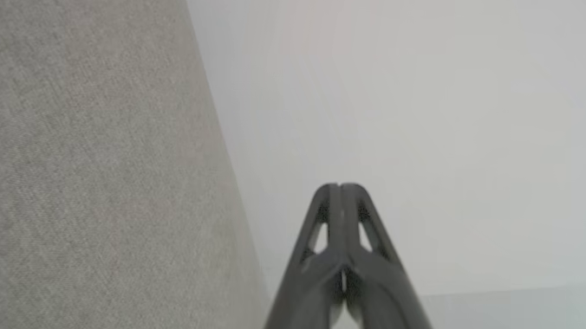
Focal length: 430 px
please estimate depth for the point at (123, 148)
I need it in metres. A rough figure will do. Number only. 0.27
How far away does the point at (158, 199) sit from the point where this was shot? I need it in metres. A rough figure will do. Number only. 0.30
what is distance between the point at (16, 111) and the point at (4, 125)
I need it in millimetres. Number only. 9
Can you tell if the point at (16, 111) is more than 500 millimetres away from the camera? No.
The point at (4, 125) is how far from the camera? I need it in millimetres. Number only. 186
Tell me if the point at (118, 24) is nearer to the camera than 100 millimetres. No.
